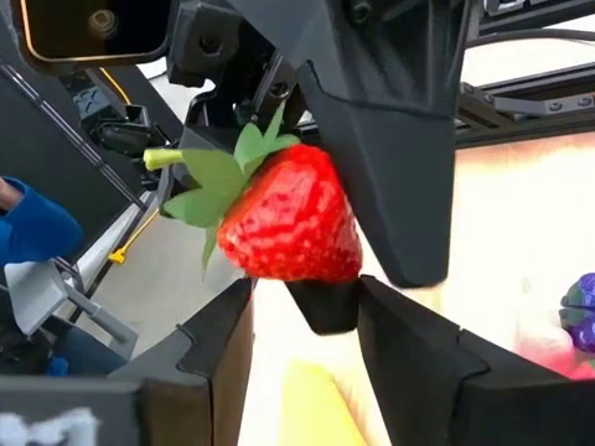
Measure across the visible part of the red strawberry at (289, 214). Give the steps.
Real size ≈ 2.8 cm
Edge pixels: (289, 148), (289, 280)
Apparent size = 280 − 148 = 132 px
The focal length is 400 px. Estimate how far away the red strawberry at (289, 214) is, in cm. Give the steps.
Depth = focal length × real size ÷ apparent size = 400 × 2.8 ÷ 132 = 8.5 cm
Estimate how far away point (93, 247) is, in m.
2.23
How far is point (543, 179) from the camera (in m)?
0.34
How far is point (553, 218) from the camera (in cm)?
31.1
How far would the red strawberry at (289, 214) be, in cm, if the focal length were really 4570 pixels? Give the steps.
Depth = focal length × real size ÷ apparent size = 4570 × 2.8 ÷ 132 = 96.9 cm
